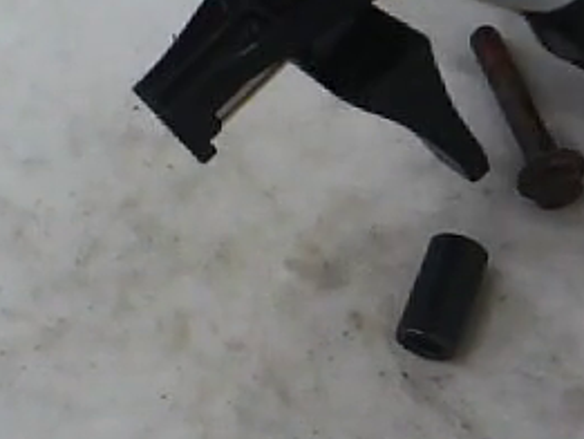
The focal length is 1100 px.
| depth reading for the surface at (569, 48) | 0.33 metres |
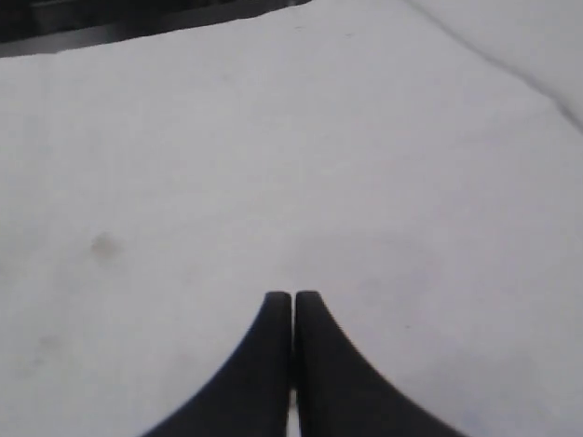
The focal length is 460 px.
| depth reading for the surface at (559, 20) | 0.37 metres |
